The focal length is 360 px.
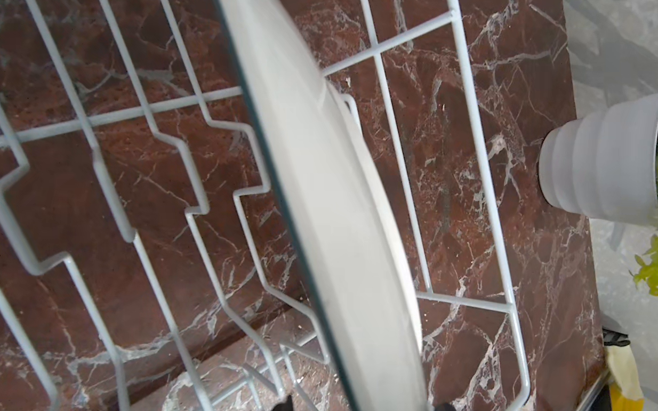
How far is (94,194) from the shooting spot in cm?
19.4

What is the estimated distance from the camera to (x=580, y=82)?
492 mm

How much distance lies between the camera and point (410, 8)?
29.8 centimetres

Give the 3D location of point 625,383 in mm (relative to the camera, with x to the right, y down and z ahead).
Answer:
(445, 250, 487)

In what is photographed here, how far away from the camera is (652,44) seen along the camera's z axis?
417mm

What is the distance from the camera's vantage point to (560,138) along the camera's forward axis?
0.379 meters

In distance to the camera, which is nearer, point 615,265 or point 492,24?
point 492,24

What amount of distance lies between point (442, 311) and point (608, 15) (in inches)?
17.11

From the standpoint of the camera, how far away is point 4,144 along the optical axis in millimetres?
177

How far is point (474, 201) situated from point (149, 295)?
11.15 inches

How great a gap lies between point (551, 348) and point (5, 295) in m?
0.515

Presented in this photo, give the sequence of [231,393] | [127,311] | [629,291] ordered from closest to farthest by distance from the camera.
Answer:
[127,311] < [231,393] < [629,291]

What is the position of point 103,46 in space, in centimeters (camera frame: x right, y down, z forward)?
(-11.2, -7.4, 19.5)

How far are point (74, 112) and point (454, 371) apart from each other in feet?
1.130

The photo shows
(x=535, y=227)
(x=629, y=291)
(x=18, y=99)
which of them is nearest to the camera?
(x=18, y=99)

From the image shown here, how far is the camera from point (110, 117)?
0.197m

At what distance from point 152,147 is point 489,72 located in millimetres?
310

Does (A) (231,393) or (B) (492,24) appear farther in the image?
(B) (492,24)

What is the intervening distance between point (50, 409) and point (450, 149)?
0.317m

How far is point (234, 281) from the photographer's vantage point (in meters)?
0.229

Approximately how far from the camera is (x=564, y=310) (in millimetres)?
440

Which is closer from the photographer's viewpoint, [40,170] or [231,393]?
[40,170]

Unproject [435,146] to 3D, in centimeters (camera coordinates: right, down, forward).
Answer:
(9.6, -4.9, 31.6)
